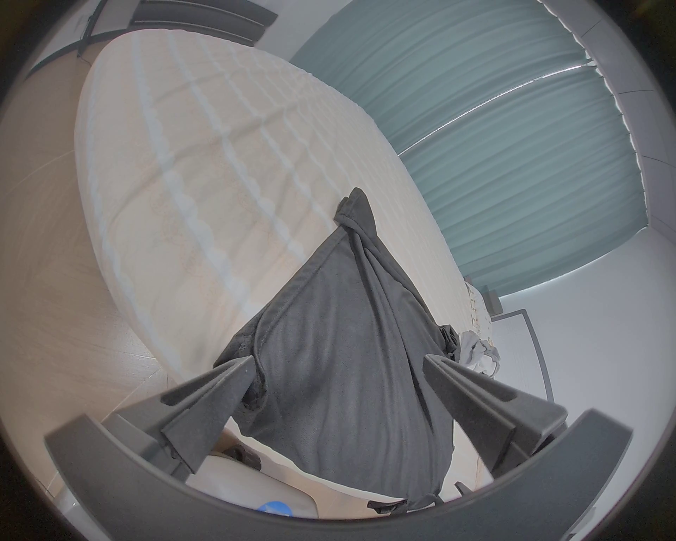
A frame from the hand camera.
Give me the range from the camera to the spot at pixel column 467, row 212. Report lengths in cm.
roughly 135.2 centimeters
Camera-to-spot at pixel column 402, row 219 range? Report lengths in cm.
roughly 51.8 centimeters
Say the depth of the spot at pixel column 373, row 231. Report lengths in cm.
roughly 29.9 centimeters
